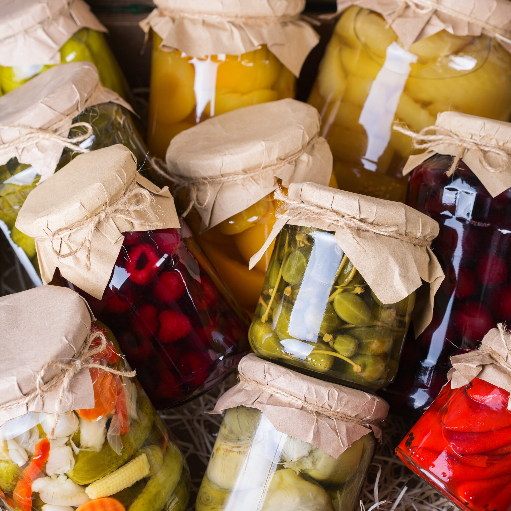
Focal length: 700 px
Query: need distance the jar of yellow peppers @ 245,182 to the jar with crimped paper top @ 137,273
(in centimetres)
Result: 7.4cm.
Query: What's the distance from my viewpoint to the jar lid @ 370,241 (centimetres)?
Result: 30.7cm.
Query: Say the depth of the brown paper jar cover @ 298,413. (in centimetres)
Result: 31.3cm.
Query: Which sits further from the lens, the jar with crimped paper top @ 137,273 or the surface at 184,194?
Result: The surface at 184,194.
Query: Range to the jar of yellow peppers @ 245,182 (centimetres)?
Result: 35.7cm.
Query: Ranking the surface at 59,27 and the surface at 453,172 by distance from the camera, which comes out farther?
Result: The surface at 59,27.
